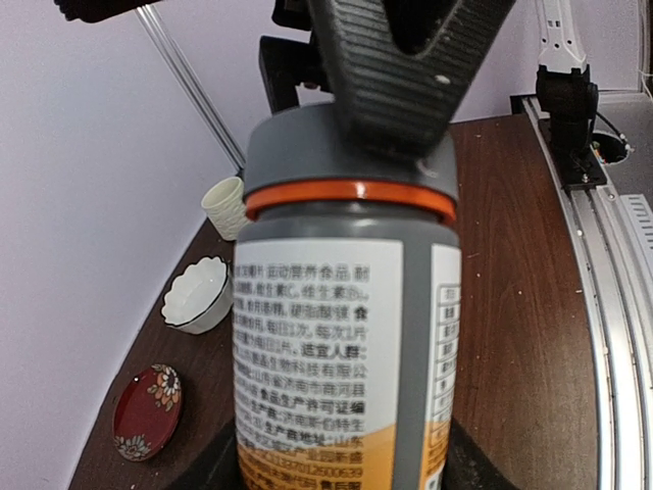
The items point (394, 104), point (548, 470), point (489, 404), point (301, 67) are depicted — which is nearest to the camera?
point (394, 104)

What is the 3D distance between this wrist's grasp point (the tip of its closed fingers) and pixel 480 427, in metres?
0.24

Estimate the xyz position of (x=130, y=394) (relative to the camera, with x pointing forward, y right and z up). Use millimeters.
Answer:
(449, -326, -220)

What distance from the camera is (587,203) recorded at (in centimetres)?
37.0

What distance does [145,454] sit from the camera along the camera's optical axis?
359mm

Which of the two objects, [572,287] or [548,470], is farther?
[572,287]

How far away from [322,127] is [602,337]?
35.3 cm

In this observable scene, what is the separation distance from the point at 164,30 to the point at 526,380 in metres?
0.98

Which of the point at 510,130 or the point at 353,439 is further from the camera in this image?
the point at 510,130

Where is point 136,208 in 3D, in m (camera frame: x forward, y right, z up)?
(0.626, -0.413, 0.097)

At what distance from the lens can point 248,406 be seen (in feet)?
0.20

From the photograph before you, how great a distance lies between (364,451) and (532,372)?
0.982 feet

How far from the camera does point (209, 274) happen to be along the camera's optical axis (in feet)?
1.80

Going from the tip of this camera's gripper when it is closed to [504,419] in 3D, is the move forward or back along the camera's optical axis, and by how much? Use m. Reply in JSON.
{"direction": "forward", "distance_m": 0.169}

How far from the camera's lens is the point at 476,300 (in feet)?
1.17

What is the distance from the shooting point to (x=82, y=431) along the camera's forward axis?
17.52 inches

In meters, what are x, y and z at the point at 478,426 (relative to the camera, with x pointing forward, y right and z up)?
(0.269, 0.129, -0.155)

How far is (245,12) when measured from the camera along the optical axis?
1.966 ft

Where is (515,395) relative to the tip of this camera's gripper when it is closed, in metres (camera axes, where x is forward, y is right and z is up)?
(0.178, 0.166, -0.077)

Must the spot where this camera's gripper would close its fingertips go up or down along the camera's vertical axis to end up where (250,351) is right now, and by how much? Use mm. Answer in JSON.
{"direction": "up", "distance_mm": 35}

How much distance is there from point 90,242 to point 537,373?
0.71 meters

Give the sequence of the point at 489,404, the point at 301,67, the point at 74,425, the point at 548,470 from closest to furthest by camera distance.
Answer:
the point at 301,67, the point at 548,470, the point at 489,404, the point at 74,425

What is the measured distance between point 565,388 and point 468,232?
23.5 centimetres

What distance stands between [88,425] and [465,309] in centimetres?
64.6

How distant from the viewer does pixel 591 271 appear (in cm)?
31.7

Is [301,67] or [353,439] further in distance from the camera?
[301,67]

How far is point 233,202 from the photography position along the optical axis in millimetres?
590
